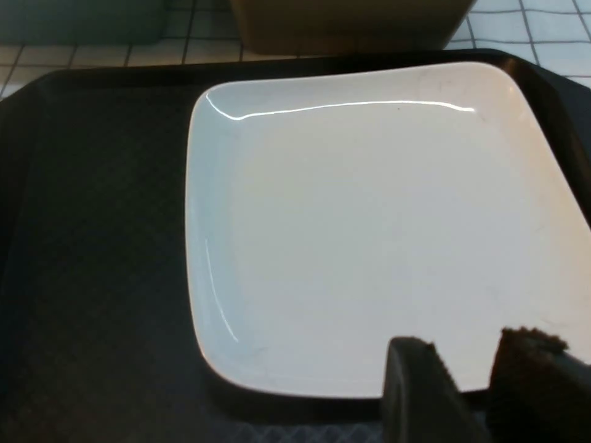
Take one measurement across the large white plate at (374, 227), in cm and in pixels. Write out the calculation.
Actual size ≈ 25.8 cm
Edges: (186, 251), (584, 216)
Size in the image = √((584 - 186)² + (251 - 216)²) = 400 px
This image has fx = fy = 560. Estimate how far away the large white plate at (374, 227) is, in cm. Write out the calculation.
Distance from the camera = focal length · actual size / size in the image = 560 · 25.8 / 400 = 36.1 cm
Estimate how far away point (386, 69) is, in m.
0.455
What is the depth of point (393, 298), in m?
0.345
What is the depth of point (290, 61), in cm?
45.7
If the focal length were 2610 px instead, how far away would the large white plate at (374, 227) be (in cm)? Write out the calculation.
Distance from the camera = focal length · actual size / size in the image = 2610 · 25.8 / 400 = 168.3 cm
